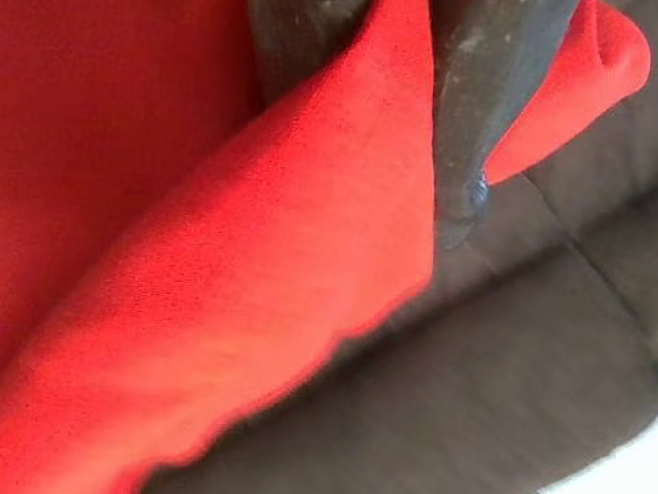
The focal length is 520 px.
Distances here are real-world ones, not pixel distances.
| measured distance the spot at (642, 165) to the spot at (474, 399) | 33 centimeters |
| the spot at (69, 447) z distance from camera | 6 centimeters |
| camera range to the spot at (308, 477) | 52 centimeters |
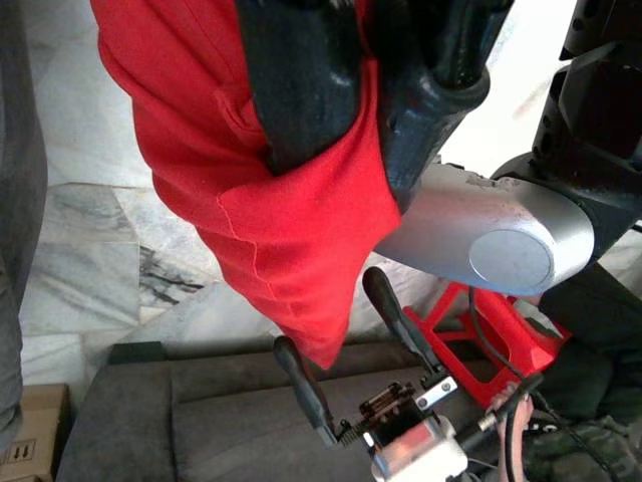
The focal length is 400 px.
| measured distance the spot at (114, 126) to the spot at (149, 436) | 67 centimeters |
| the spot at (242, 332) z distance from camera | 118 centimeters |
| camera range to the spot at (395, 135) | 6 centimeters |
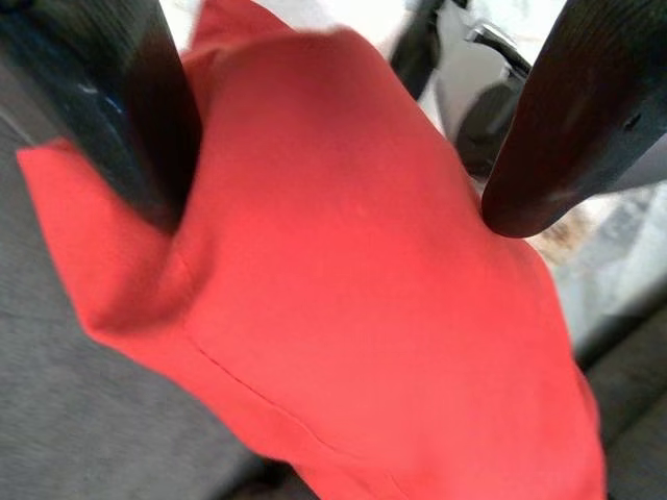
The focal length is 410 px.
| measured distance the spot at (372, 248) to the spot at (187, 110) | 4 centimeters |
| the spot at (187, 110) z distance from camera | 7 centimeters |
| camera range to the spot at (44, 350) | 16 centimeters |
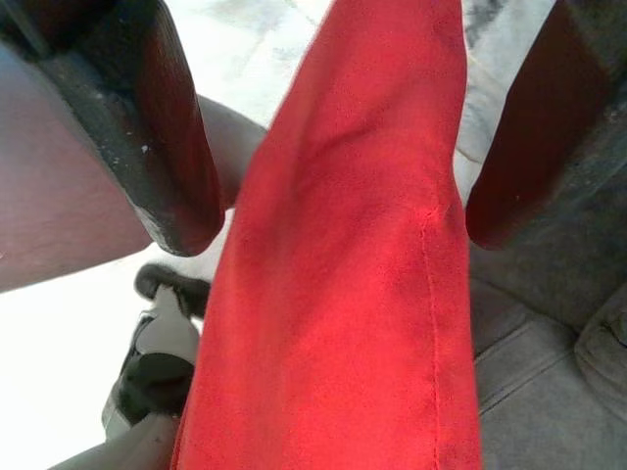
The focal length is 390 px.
| measured distance the spot at (246, 59) to the spot at (601, 252) | 57 centimeters |
| the spot at (153, 23) z distance from camera | 6 centimeters |
| camera range to the spot at (395, 278) | 8 centimeters |
